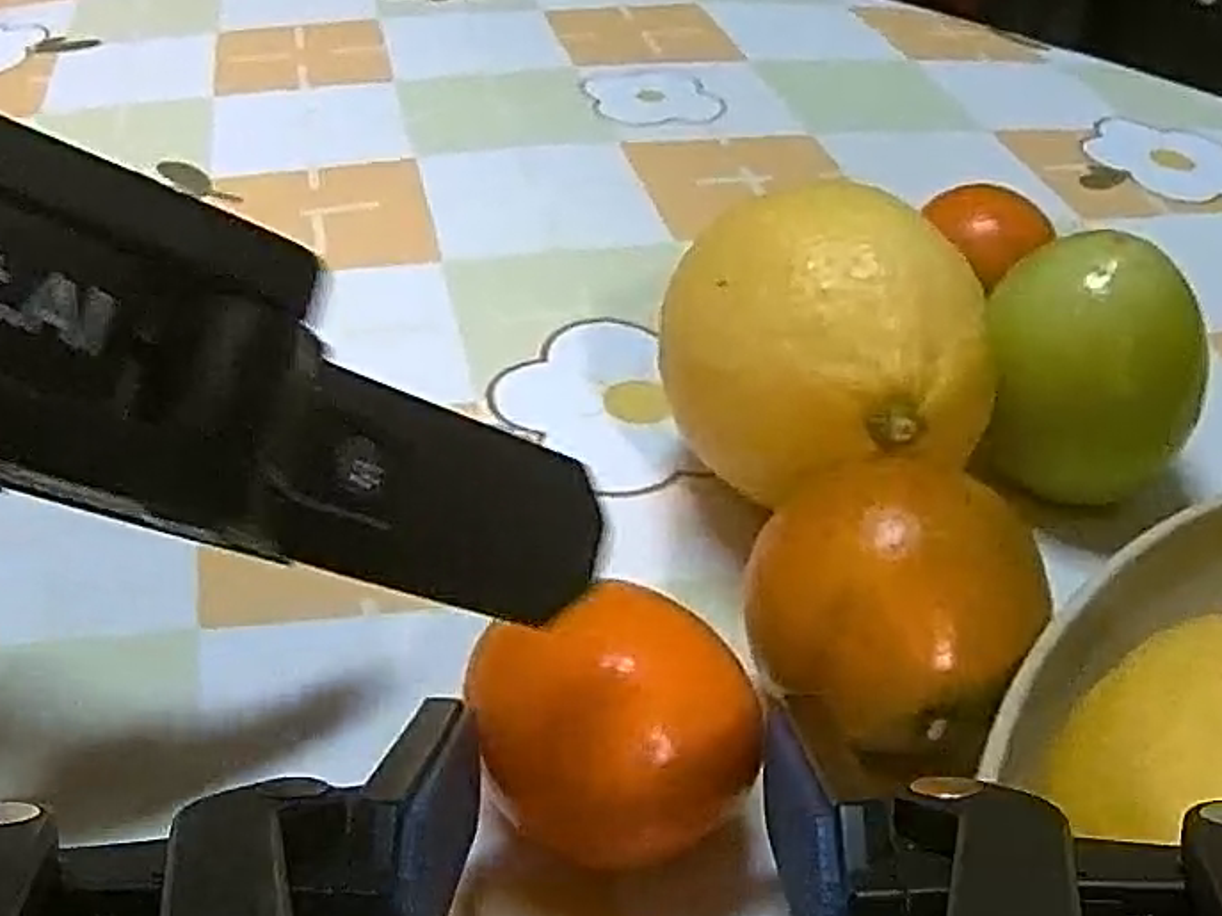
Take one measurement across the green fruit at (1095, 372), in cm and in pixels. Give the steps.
True span ≈ 4.9 cm
Edges: (1089, 508), (1103, 230)
Span in pixels = √((1103 − 1089)² + (508 − 230)²) = 278 px
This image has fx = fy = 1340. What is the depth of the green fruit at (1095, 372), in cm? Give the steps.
Depth = focal length × true span ÷ span in pixels = 1340 × 4.9 ÷ 278 = 23.6 cm
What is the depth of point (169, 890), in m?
0.079
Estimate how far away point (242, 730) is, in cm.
19.1
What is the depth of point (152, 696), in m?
0.195
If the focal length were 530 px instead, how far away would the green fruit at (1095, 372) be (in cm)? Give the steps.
Depth = focal length × true span ÷ span in pixels = 530 × 4.9 ÷ 278 = 9.3 cm
